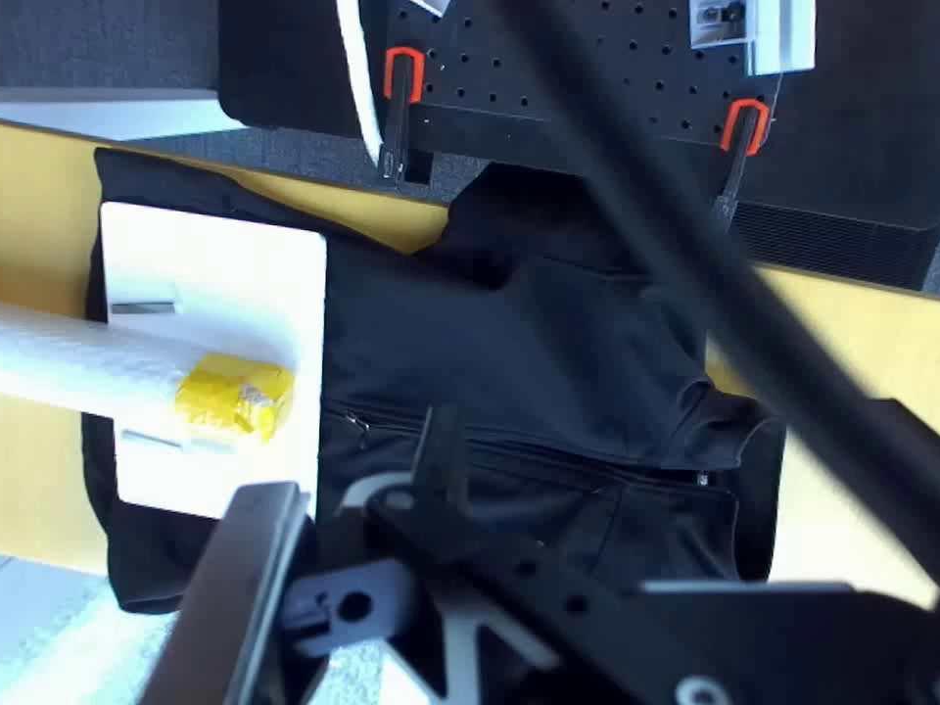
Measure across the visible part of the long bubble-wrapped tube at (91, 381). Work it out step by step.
Physical size ≈ 7.6 cm
Edges: (84, 412), (104, 325)
Size in the image = √((104 - 84)² + (412 - 325)²) = 89 px
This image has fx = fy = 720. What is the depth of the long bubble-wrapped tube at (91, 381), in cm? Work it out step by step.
Distance = focal length × physical size / size in the image = 720 × 7.6 / 89 = 61.5 cm
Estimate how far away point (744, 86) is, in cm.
53.2
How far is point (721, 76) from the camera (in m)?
0.532
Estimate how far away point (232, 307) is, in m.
0.636
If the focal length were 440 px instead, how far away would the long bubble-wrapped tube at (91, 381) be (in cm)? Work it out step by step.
Distance = focal length × physical size / size in the image = 440 × 7.6 / 89 = 37.6 cm
